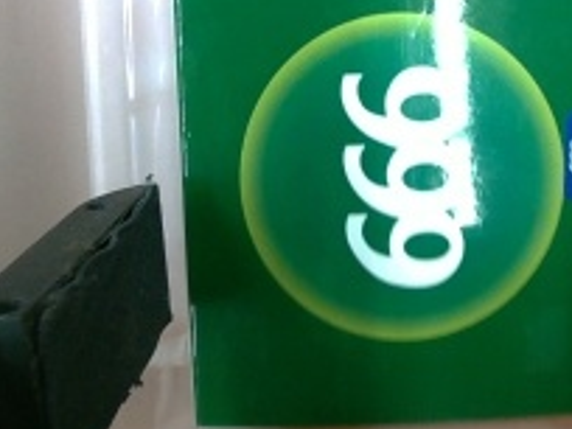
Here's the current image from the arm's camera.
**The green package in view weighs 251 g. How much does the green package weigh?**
251 g

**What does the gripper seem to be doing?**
It seems to be reaching for or handling a packaged item.

**What's the distance to point (309, 416) from the camera position? Tell me briefly.**
0.108 m from the camera.

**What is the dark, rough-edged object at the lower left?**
It looks like a finger or jaw of the gripper.

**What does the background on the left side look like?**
A plain, pale surface

**Estimate the real-world distance between the carton near (396, 178) and point (469, 293). Tell me briefly.**
Roughly 0.023 m.

